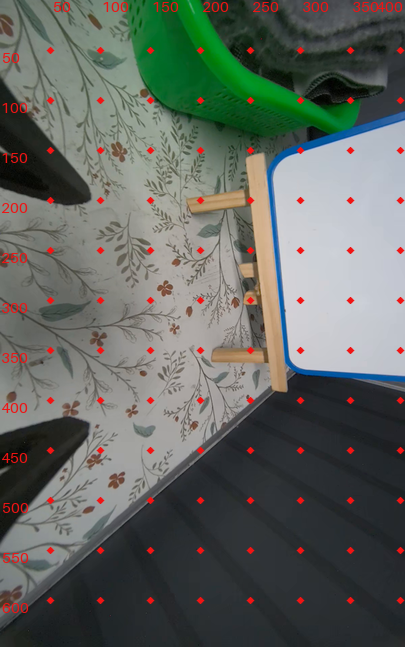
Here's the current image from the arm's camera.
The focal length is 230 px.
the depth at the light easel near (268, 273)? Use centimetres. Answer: Approx. 21.2 cm
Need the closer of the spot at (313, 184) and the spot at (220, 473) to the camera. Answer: The spot at (313, 184)
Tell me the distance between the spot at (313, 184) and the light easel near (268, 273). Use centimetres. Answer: Approx. 7.8 cm
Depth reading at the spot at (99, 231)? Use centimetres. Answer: Approx. 20.1 cm
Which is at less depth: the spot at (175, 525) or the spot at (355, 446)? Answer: The spot at (175, 525)
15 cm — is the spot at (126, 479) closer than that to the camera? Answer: No
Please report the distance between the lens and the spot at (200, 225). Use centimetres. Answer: Approx. 26.9 cm
